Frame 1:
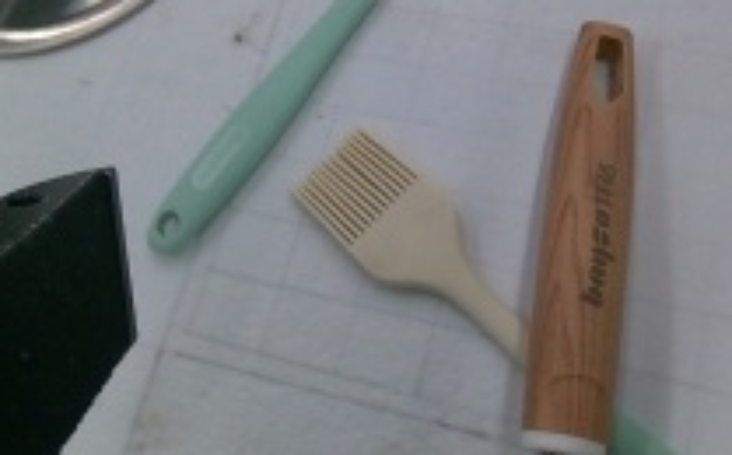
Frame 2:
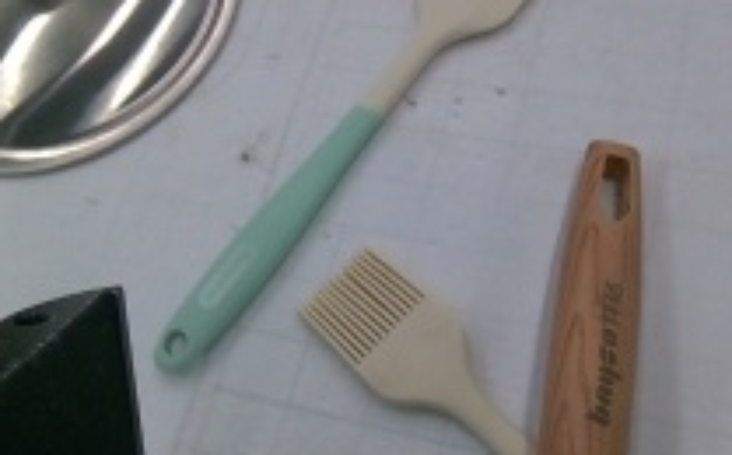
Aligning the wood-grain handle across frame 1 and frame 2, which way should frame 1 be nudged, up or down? down
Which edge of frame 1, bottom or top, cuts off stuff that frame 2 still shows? top
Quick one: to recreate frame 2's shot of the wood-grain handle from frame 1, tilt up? yes
